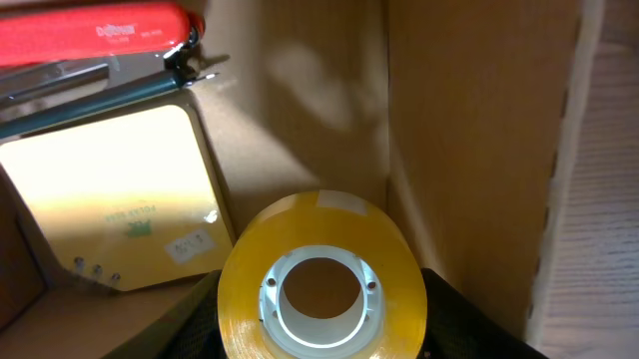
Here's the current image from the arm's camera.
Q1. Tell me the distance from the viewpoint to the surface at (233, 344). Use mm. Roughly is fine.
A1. 73 mm

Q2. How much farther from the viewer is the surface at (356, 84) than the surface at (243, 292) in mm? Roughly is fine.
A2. 69 mm

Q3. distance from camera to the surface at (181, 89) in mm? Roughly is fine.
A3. 134 mm

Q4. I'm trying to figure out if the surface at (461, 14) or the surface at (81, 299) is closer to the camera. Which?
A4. the surface at (461, 14)

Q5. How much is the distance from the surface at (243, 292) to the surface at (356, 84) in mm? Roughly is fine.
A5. 102 mm

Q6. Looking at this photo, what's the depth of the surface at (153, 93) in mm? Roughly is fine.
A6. 123 mm

